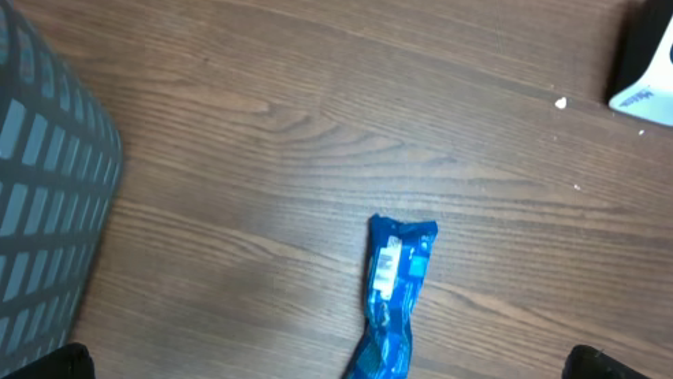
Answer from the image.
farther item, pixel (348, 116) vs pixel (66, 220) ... pixel (348, 116)
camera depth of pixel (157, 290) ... 391 millimetres
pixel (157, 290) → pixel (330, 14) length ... 305 millimetres
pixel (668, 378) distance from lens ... 436 millimetres
